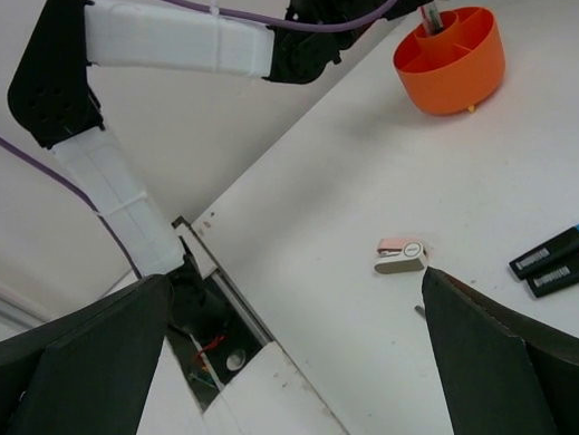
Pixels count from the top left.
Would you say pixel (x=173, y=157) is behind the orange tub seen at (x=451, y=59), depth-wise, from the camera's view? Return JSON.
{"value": true}
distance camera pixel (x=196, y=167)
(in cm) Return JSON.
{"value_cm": 87.6}
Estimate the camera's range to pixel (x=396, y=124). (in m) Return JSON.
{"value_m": 0.713}
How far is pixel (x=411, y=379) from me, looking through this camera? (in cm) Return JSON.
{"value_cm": 43.9}
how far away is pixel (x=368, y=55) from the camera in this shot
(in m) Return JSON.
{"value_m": 0.907}
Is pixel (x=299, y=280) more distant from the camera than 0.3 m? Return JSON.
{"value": true}
